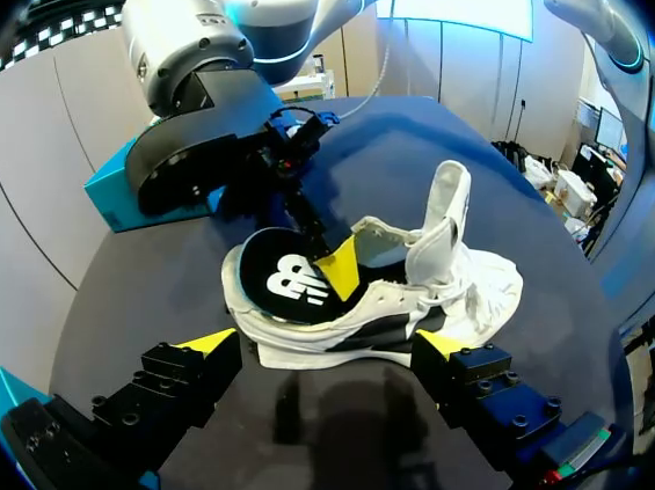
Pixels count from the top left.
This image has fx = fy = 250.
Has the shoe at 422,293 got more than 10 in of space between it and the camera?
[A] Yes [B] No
B
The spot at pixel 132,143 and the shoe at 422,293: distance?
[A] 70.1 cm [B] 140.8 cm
A
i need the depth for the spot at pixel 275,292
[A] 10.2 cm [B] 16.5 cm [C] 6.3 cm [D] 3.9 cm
B
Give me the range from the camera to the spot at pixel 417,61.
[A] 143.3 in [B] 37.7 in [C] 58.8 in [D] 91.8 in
C
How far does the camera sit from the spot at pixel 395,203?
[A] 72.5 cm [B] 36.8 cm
B
